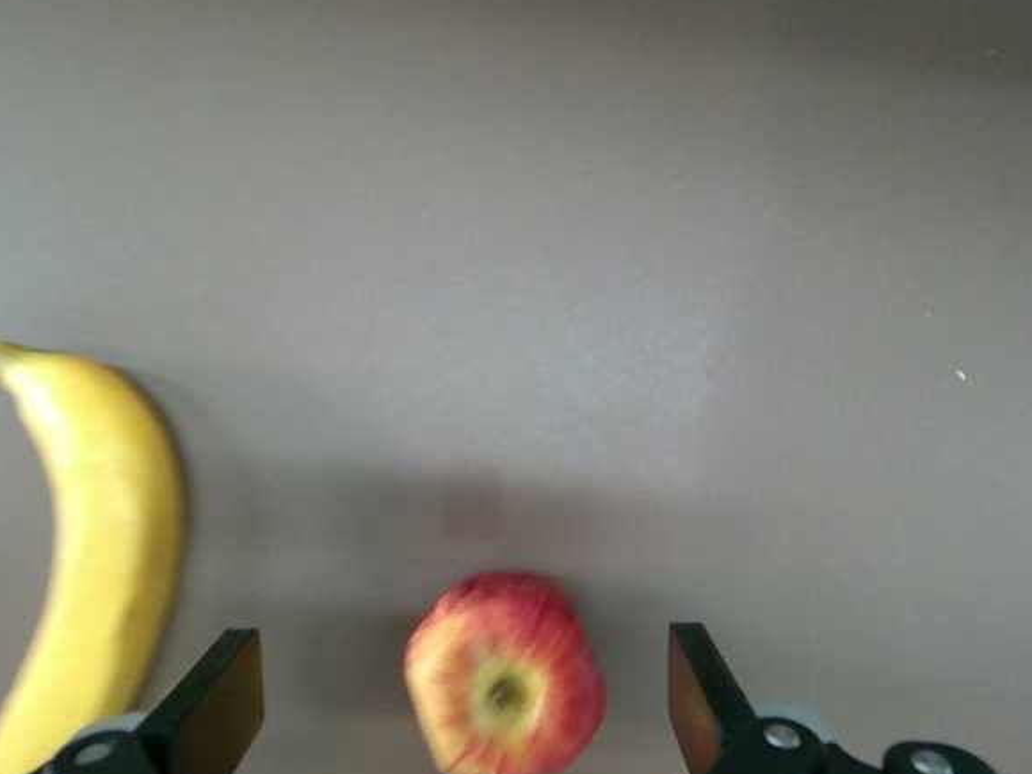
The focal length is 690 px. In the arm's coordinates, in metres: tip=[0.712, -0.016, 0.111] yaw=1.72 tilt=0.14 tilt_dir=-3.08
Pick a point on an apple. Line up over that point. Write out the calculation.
Apple: pixel (502, 680)
Spot straight below the gripper: (485, 547)
Offset right in the image ≈ 0.006 m
Offset up in the image ≈ -0.039 m
Image right, in the arm's axes = (cos(yaw), sin(yaw)) = (cos(1.72), sin(1.72)) = (-0.149, 0.989)
Image up, in the arm's axes = (-sin(yaw), cos(yaw)) = (-0.989, -0.149)
Move = offset right × image right + offset up × image up = 0.006 × (-0.149, 0.989) + (-0.039) × (-0.989, -0.149) = (0.038, 0.012) m
Target = tip + move = (0.712, -0.016) + (0.038, 0.012) = (0.750, -0.004) m
Distance to move = √(0.038² + 0.012²) = 0.040 m
Lined up before the move (within 0.02 m)? 0.040 ≥ 0.02, so no
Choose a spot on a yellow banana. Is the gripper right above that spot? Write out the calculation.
Yellow banana: pixel (107, 516)
Spot straight below the gripper: (485, 547)
Offset right in the image ≈ -0.140 m
Offset up in the image ≈ 0.018 m
Image right, in the arm's axes = (cos(yaw), sin(yaw)) = (cos(1.72), sin(1.72)) = (-0.149, 0.989)
Image up, in the arm's axes = (-sin(yaw), cos(yaw)) = (-0.989, -0.149)
Move = offset right × image right + offset up × image up = -0.140 × (-0.149, 0.989) + 0.018 × (-0.989, -0.149) = (0.003, -0.141) m
Target = tip + move = (0.712, -0.016) + (0.003, -0.141) = (0.715, -0.157) m
Distance to move = √(0.003² + (-0.141)²) = 0.141 m
Lined up (within 0.02 m)? 0.141 ≥ 0.02, so no
